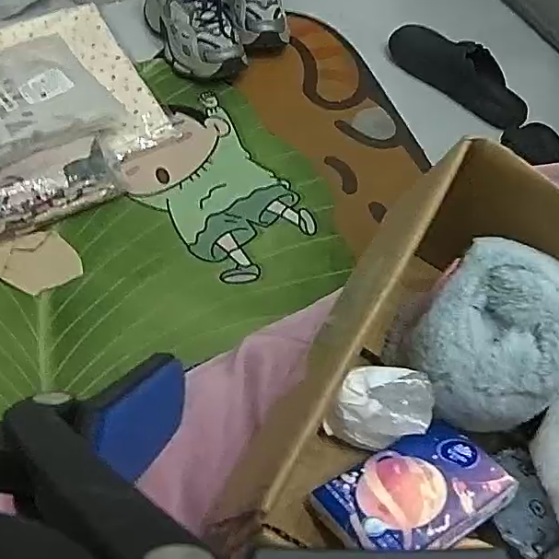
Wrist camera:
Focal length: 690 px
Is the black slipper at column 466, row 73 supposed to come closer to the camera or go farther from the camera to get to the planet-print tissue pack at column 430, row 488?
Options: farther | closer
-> closer
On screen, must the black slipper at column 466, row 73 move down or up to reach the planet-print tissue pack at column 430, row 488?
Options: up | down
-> down
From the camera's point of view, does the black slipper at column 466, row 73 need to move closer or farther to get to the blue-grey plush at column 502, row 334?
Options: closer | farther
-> closer
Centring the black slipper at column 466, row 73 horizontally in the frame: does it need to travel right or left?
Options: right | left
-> left
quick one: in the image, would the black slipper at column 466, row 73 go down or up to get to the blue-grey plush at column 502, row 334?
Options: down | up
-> down
